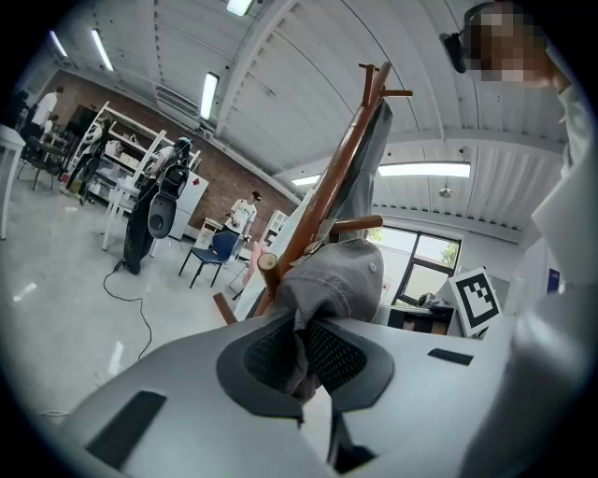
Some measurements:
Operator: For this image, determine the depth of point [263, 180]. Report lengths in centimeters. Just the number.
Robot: 404.6
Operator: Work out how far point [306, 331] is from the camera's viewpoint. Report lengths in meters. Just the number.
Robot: 0.093
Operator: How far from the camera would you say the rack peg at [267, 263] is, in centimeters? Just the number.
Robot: 11.1
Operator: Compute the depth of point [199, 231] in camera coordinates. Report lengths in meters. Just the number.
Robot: 3.246
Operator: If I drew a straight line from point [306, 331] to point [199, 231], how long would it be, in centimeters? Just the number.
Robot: 412.3
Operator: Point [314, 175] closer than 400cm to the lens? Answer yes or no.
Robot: Yes.
